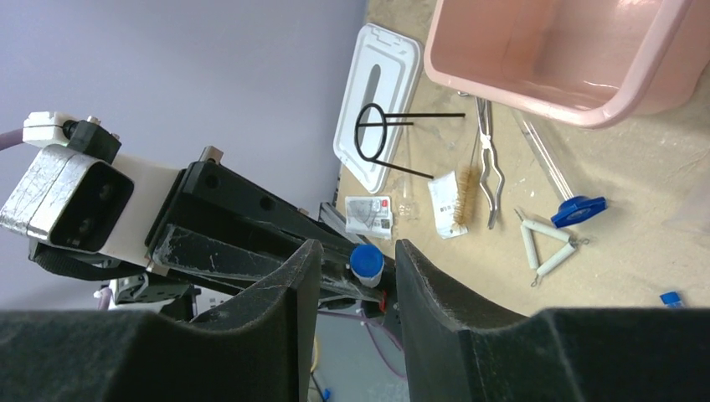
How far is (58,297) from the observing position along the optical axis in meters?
0.727

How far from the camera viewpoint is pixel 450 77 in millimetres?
349

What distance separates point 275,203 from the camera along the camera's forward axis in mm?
214

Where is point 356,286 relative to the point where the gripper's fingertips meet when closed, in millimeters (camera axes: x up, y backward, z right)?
(-29, -51, -1)

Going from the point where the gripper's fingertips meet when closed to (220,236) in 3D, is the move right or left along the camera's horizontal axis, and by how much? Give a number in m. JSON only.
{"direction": "left", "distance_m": 0.081}

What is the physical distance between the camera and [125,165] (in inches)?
7.45

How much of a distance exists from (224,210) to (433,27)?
288mm

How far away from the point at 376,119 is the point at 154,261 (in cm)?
55.7

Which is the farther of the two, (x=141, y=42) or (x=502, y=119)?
(x=141, y=42)

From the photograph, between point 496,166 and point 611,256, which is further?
point 496,166

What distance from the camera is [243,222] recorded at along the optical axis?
21.6 centimetres

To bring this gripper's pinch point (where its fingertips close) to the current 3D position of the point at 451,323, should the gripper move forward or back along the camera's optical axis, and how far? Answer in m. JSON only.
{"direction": "back", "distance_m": 0.086}

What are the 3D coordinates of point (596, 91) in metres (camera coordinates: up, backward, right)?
(0.118, -0.368, 0.240)

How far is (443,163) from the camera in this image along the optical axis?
0.569m

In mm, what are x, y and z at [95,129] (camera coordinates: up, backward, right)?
(35, -164, -121)

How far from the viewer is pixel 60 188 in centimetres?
15.7

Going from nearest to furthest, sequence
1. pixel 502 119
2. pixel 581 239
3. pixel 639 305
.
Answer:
pixel 639 305 < pixel 581 239 < pixel 502 119

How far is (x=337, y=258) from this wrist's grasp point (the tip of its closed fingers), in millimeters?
61

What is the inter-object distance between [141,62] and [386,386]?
29.70 inches

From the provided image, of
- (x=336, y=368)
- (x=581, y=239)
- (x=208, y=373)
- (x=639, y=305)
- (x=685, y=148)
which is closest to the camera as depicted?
(x=208, y=373)

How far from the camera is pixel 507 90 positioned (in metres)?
0.299

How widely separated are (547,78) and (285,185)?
61.7 cm

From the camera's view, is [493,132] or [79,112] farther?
[79,112]

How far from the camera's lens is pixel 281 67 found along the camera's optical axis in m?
0.764

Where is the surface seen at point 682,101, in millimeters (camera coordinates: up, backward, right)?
(89, -305, 272)

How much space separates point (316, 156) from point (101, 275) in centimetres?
64.5

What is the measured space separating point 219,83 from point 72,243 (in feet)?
2.058
